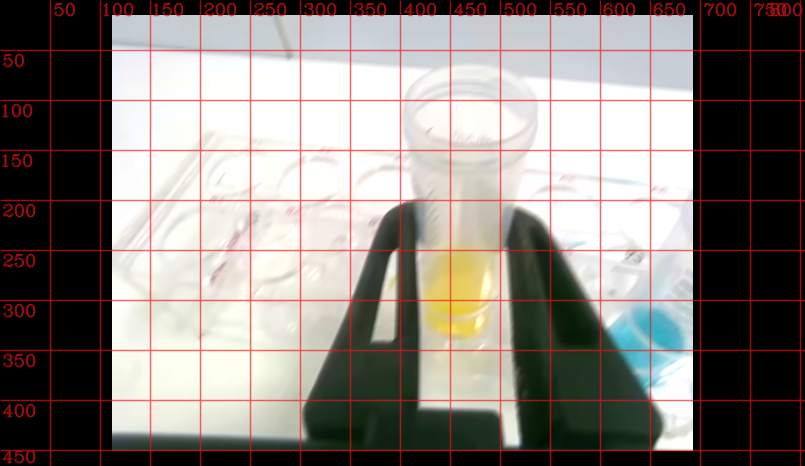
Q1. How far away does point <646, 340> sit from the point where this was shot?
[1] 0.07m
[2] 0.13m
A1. [2]

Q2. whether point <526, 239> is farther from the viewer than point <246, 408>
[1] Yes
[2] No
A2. [2]

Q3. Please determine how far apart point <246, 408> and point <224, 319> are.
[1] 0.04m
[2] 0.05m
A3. [2]

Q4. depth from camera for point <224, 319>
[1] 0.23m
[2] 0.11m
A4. [1]

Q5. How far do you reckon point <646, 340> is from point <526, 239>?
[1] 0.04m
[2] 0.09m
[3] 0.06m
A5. [3]

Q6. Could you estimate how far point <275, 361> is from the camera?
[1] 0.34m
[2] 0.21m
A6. [2]

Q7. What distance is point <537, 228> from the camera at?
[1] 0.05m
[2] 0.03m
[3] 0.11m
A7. [3]

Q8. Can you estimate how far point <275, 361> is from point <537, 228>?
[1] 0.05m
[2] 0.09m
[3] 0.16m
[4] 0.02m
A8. [3]

